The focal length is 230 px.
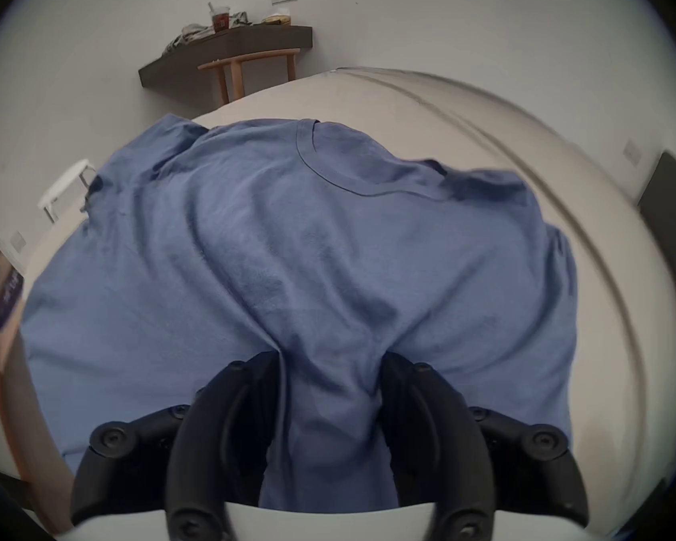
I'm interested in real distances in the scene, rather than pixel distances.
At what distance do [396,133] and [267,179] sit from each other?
0.652 feet

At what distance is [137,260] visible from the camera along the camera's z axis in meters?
0.158

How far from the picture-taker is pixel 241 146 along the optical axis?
0.244m

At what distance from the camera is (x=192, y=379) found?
11.5cm

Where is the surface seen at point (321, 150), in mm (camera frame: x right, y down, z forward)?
(-18, -140, 240)

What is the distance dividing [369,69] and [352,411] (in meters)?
1.235

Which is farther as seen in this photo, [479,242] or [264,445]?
[479,242]

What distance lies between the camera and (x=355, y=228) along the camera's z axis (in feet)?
0.591

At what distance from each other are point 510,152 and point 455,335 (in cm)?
37.6

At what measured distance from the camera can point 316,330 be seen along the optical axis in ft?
0.439

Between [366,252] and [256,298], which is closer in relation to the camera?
[256,298]

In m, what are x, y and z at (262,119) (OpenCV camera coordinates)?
(-0.109, -0.218, 0.269)

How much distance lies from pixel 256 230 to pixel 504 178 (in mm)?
260

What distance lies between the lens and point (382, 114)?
325mm

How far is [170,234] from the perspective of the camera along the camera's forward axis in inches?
6.76

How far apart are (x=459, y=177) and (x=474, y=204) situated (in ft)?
0.106

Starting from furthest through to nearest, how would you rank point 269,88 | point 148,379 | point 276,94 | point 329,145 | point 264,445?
point 269,88 → point 276,94 → point 329,145 → point 148,379 → point 264,445

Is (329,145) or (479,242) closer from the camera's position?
(479,242)

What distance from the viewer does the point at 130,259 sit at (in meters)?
0.157

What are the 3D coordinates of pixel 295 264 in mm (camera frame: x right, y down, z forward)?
(-30, -4, 158)

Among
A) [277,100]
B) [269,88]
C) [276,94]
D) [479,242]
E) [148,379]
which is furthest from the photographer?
[269,88]

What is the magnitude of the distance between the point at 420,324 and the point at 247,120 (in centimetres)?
33.4

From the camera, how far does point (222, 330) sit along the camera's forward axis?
135 mm
